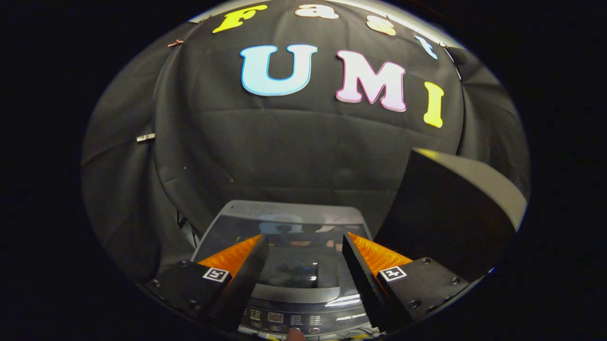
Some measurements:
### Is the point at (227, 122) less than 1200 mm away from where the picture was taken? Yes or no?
Yes.

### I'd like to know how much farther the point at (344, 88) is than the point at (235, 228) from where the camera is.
Roughly 210 mm.

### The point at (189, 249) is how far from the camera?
Roughly 800 mm.

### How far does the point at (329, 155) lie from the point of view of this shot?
Roughly 646 mm.

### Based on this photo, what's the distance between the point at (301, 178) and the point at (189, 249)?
Roughly 1089 mm.

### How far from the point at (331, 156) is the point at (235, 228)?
Roughly 491 mm.

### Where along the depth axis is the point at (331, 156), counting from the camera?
Roughly 648 mm.

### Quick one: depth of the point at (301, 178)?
Roughly 679 mm.

